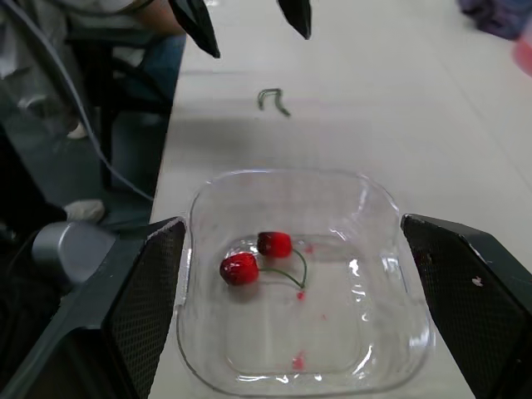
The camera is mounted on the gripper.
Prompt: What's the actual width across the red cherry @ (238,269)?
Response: 3.0 cm.

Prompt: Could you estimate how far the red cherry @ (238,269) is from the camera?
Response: 26.9 cm.

